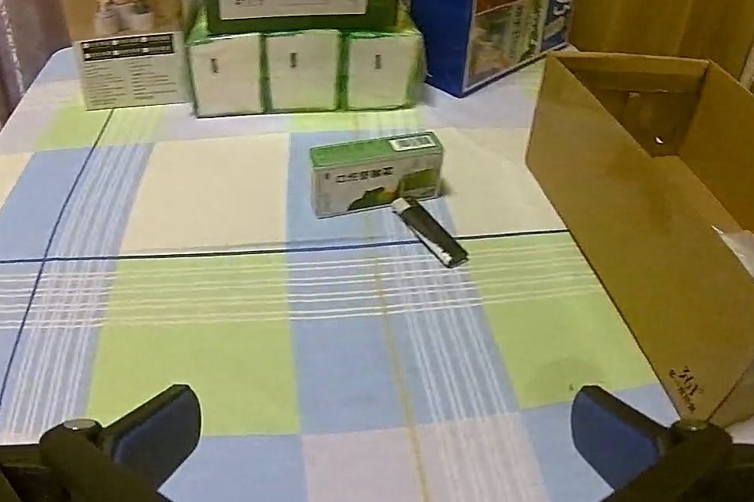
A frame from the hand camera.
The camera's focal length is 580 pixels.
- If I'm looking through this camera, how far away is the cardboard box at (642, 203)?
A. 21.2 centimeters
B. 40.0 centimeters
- B. 40.0 centimeters
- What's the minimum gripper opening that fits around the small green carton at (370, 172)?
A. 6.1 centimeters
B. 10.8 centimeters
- A. 6.1 centimeters
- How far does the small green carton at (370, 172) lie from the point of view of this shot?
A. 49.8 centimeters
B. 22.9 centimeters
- A. 49.8 centimeters
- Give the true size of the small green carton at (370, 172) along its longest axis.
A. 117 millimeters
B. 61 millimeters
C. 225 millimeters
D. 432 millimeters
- A. 117 millimeters
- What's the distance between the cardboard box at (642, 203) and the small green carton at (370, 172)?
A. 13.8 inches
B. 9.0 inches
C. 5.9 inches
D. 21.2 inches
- B. 9.0 inches
